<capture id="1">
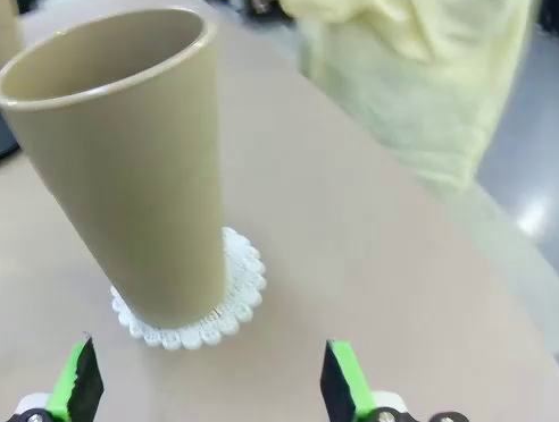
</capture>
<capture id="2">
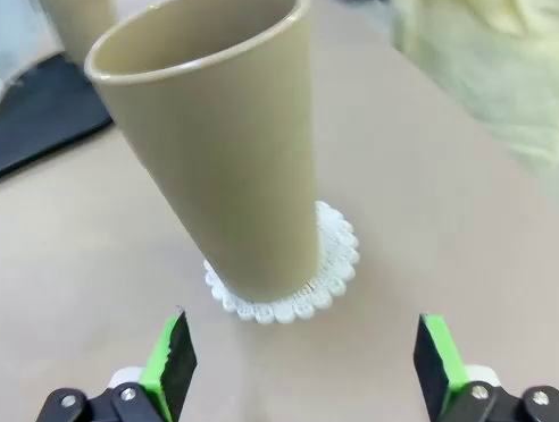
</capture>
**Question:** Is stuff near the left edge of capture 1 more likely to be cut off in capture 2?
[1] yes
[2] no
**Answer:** 2

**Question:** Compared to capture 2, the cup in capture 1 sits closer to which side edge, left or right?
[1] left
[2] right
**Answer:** 1

